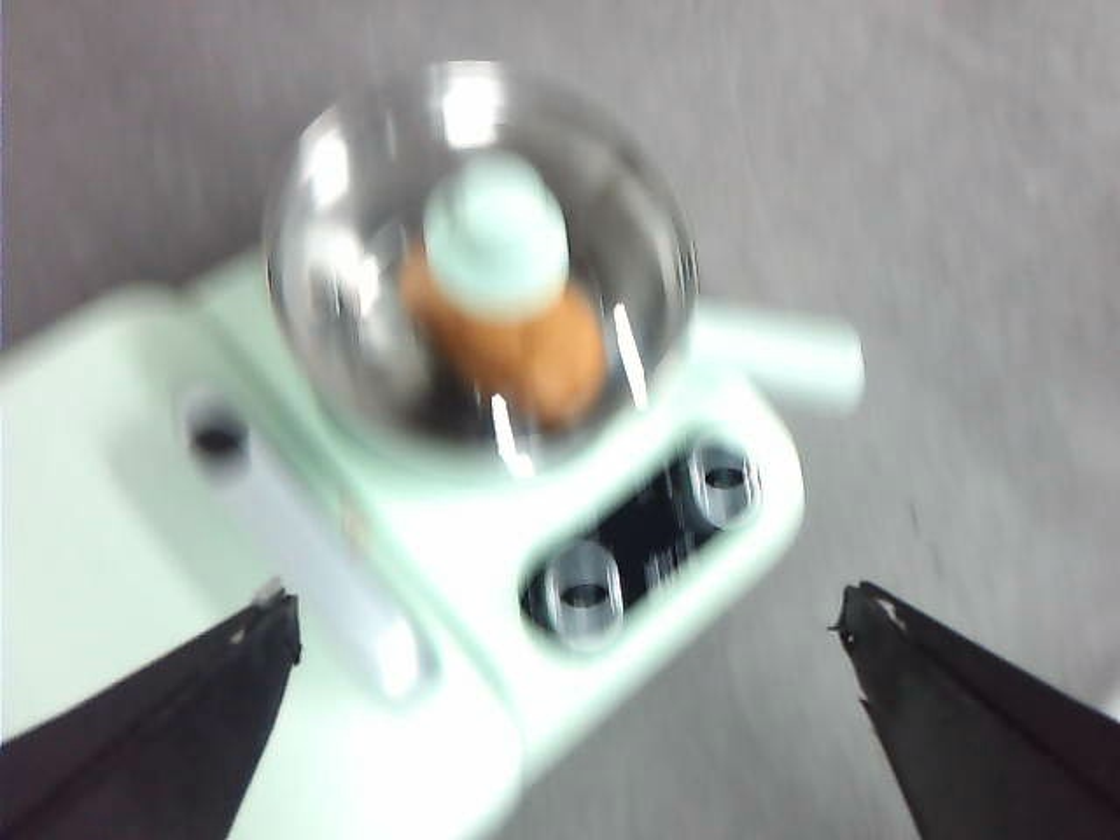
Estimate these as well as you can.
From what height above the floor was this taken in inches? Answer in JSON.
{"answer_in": 16.2}
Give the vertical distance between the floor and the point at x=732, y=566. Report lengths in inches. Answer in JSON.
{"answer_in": 2.2}
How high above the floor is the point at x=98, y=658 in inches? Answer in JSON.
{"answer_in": 3.4}
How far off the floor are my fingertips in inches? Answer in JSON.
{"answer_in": 11.3}
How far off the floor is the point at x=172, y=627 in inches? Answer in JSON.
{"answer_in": 3.4}
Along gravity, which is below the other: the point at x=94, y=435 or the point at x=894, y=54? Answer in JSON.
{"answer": "point at x=894, y=54"}
